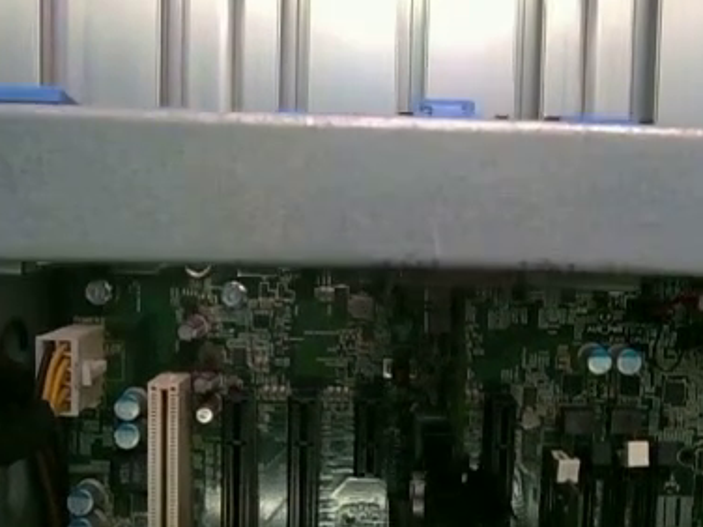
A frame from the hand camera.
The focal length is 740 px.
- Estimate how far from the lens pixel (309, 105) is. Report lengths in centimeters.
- 24.8 cm
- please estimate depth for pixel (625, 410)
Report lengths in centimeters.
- 22.6 cm
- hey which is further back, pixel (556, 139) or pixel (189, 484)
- pixel (189, 484)
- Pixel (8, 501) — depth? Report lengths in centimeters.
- 21.9 cm
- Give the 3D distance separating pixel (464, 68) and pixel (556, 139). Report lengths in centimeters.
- 17.5 cm
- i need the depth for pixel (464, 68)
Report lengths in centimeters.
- 24.6 cm
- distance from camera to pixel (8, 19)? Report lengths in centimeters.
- 24.9 cm
